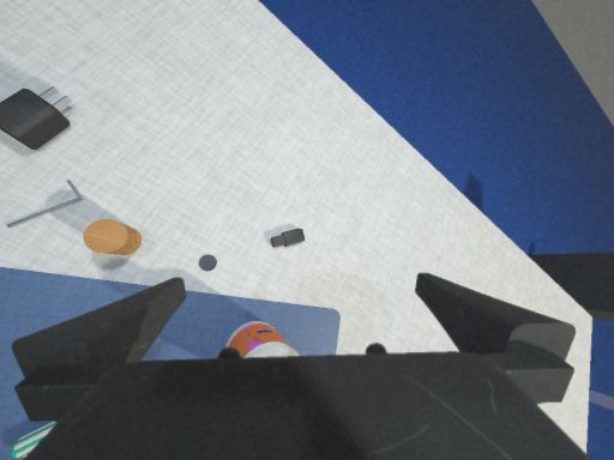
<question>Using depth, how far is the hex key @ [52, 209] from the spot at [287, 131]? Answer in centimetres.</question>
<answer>29.4 cm</answer>
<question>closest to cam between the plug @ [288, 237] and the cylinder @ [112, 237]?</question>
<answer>The cylinder</answer>
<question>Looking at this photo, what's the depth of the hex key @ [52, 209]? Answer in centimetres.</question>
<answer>22.8 cm</answer>
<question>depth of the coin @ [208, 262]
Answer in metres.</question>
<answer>0.280 m</answer>
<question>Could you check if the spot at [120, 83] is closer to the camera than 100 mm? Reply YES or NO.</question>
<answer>NO</answer>
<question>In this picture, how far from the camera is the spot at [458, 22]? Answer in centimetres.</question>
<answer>191.3 cm</answer>
